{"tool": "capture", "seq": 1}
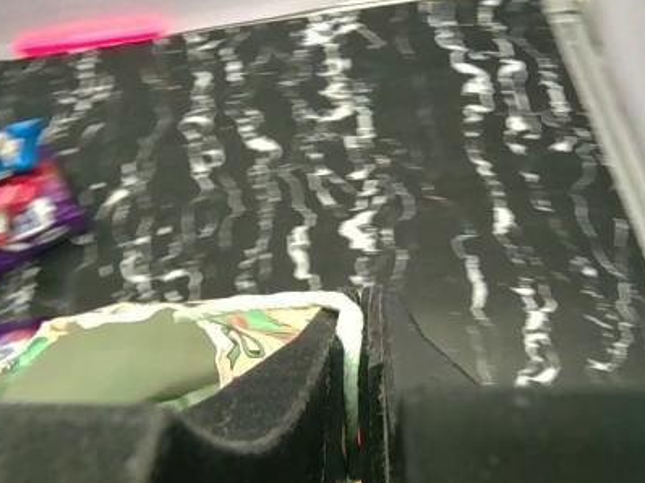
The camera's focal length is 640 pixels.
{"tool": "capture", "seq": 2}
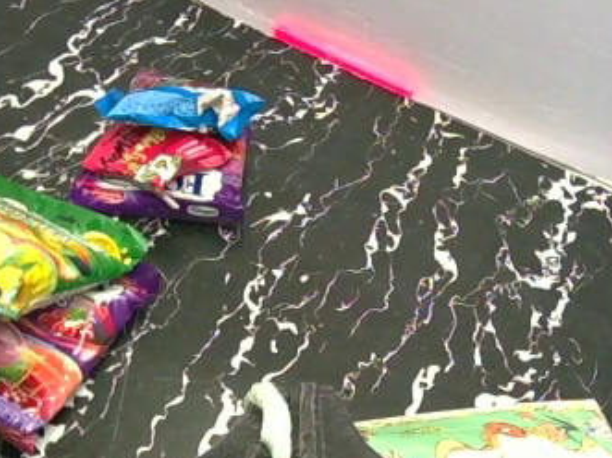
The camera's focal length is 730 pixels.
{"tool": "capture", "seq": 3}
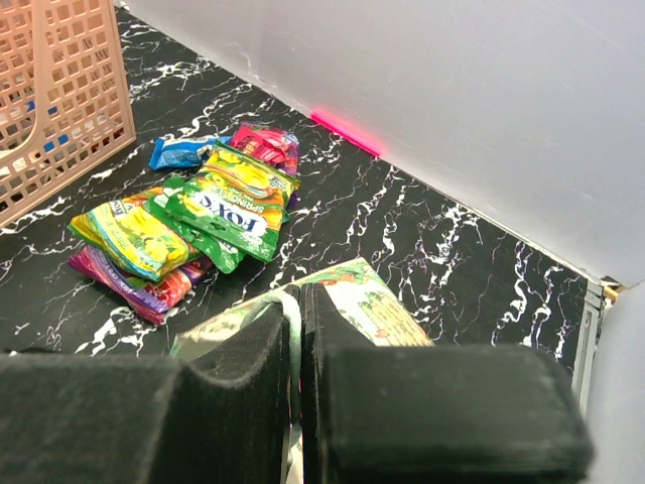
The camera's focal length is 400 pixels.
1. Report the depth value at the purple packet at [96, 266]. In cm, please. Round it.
45
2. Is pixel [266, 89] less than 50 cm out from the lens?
No
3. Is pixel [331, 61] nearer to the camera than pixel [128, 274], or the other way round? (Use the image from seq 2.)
pixel [128, 274]
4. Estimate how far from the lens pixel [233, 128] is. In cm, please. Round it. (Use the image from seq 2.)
56
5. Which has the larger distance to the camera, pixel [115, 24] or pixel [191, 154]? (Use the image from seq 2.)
pixel [115, 24]
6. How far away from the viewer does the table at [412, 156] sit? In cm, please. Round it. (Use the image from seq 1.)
59
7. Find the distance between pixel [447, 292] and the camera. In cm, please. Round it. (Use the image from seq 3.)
58
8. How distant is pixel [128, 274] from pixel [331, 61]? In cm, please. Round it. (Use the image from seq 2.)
34
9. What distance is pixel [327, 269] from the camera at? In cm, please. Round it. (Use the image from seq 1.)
54
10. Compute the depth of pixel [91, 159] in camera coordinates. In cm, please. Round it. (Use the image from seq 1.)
64
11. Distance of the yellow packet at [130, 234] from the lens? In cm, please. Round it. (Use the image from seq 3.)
44
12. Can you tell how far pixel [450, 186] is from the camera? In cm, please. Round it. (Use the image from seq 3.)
72
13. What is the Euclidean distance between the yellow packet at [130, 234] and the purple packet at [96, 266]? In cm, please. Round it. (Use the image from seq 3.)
6
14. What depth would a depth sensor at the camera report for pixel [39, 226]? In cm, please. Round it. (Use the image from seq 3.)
50
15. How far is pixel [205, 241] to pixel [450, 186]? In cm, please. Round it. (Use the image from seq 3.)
46
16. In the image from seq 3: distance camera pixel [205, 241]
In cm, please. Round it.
47
